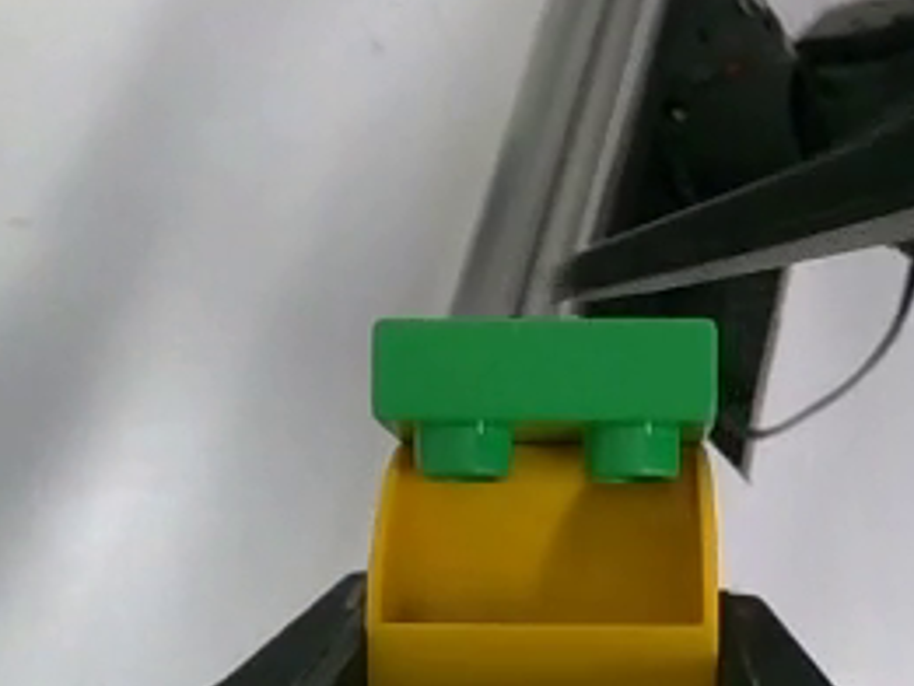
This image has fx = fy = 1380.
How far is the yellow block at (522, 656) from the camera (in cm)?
12.3
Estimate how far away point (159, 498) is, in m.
0.356
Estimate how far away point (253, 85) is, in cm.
39.1
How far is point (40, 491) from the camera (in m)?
0.330
